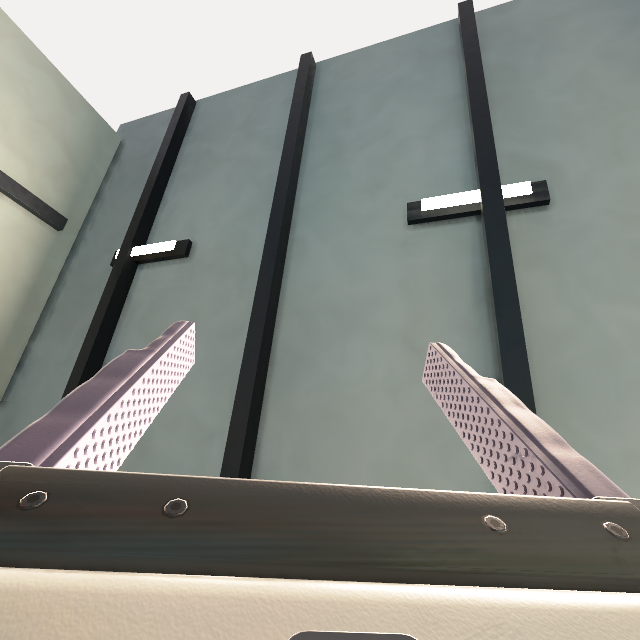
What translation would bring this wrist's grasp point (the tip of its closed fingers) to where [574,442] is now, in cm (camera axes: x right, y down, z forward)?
(118.6, 55.1, 151.3)

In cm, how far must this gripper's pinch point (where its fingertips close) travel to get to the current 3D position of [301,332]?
227.8

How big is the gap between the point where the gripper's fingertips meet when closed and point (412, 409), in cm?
194.7

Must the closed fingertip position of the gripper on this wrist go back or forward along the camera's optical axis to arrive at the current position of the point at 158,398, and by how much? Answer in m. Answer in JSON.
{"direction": "back", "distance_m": 0.055}

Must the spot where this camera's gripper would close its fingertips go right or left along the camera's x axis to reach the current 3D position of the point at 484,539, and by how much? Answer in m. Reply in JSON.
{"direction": "right", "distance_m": 0.033}

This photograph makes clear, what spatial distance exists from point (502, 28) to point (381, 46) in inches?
42.25

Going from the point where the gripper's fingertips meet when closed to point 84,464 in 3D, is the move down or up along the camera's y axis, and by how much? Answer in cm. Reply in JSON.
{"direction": "down", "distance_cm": 2.1}

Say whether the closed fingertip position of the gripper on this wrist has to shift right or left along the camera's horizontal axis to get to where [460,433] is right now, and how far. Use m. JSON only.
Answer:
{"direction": "right", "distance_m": 0.065}

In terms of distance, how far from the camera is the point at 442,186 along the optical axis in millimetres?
2619

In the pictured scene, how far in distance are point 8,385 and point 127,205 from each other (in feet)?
6.610

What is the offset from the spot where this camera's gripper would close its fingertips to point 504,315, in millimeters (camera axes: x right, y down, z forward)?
(971, -42, 1734)

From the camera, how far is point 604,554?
65 mm

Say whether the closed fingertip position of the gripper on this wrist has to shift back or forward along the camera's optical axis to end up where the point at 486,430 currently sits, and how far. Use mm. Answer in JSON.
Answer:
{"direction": "back", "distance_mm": 68}

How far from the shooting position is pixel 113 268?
325.1 cm

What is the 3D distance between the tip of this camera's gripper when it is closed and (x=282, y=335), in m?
2.329

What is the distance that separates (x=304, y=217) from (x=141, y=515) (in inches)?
118.13

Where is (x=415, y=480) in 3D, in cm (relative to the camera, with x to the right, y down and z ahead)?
(48.2, 81.1, 187.1)

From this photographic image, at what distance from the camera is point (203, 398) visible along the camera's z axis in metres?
2.513

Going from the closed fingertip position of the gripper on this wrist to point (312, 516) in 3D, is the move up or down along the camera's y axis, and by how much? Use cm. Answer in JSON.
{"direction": "down", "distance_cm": 1.7}

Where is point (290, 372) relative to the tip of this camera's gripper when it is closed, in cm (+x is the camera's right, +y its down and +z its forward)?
(-18.5, 31.9, 217.0)
